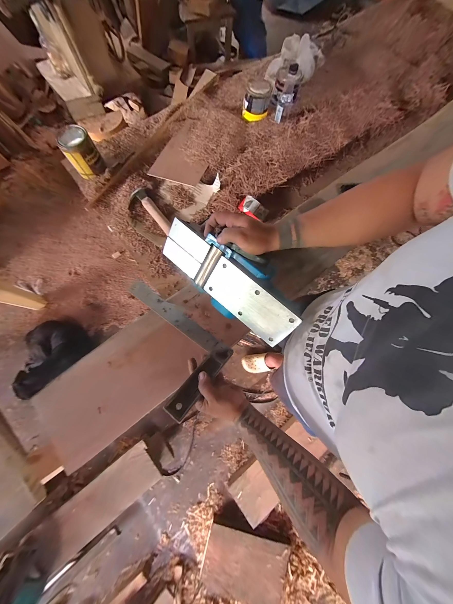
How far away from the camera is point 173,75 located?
1.76 meters

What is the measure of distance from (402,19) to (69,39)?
79.65 inches

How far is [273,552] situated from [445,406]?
4.907ft

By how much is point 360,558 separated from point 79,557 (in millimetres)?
1468

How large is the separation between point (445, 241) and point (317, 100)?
112.0 cm

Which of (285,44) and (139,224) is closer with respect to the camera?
(139,224)

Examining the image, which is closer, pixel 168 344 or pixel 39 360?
pixel 168 344

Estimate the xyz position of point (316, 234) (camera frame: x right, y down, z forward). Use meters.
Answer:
(0.172, -0.131, 0.371)

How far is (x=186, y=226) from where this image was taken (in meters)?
0.42

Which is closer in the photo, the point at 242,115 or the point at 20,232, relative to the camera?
the point at 242,115

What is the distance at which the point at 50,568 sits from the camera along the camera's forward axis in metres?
0.85

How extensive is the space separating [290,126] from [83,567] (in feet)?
7.30

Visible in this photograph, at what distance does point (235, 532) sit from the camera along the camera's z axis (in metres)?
0.99

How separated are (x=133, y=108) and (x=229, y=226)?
2.54 m

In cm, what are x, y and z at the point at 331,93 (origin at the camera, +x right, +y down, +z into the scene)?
(49.3, -98.3, 91.2)

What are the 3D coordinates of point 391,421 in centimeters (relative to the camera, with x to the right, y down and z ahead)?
(15.1, 10.9, 17.8)

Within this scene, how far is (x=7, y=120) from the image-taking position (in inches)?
65.51

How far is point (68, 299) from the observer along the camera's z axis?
1.37 meters

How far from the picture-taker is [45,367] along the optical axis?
3.520 ft

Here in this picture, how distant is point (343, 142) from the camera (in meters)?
0.81

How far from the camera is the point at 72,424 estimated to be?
43.8cm

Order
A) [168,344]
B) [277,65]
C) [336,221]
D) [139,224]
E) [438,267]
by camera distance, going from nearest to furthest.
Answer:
[438,267]
[336,221]
[168,344]
[139,224]
[277,65]

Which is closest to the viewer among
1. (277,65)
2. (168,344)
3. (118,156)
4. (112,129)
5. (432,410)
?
(432,410)
